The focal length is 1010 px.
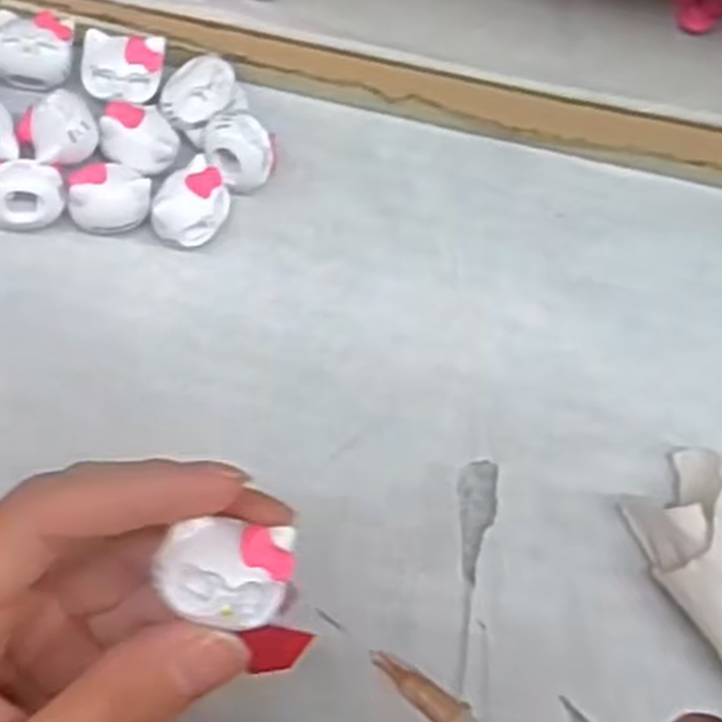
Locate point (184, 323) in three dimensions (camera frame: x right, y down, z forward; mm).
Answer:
(-56, -12, 311)

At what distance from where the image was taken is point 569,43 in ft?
1.17

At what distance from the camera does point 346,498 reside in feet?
1.04

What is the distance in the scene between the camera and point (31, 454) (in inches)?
11.49

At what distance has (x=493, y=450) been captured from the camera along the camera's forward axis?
0.33 metres

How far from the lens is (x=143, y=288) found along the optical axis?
1.015 feet

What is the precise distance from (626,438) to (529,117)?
0.11 metres

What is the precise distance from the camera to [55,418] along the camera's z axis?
0.29m

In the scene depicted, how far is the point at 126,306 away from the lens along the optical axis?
1.006ft

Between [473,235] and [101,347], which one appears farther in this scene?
[473,235]

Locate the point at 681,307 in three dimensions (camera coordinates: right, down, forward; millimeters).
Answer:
(105, -19, 364)

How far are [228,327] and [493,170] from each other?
0.11 metres

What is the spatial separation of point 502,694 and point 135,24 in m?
0.24

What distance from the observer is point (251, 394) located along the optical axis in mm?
314

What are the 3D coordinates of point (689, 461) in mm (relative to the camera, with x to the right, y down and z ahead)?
(102, 32, 348)

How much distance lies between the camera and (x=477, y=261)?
34.5 cm

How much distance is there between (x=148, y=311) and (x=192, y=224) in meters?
0.03

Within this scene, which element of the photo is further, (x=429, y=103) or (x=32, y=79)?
(x=429, y=103)

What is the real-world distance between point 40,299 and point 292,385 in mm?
83
